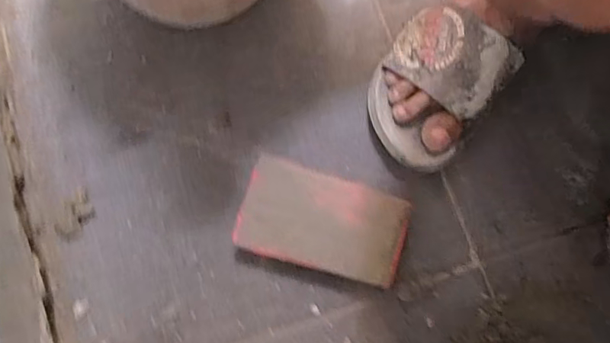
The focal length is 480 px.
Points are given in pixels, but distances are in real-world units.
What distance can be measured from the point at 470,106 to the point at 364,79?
0.368 ft

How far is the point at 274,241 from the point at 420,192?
0.155m

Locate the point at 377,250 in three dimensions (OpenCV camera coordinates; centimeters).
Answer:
(6.6, 7.3, 44.1)

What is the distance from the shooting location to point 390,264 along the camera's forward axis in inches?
17.23

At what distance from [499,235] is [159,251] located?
333 millimetres

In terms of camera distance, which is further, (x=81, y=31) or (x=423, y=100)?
(x=81, y=31)

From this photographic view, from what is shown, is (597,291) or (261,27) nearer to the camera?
(597,291)

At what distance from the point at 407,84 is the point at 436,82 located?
2.7 centimetres

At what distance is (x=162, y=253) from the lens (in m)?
0.472

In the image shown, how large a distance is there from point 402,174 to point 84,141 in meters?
0.325

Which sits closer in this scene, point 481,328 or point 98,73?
point 481,328

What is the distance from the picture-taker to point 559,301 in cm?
45.5

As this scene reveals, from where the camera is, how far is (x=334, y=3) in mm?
523

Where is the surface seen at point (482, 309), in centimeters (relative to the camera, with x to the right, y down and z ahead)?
(16.6, 13.0, 45.0)

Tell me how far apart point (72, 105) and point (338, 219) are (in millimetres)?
300

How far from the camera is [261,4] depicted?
0.531 m

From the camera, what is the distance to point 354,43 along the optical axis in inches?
20.24

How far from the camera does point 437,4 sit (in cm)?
46.6

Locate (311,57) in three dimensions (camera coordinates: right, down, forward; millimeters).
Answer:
(7, -123, 518)

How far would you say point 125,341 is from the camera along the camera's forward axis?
453 mm

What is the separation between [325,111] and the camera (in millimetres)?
498
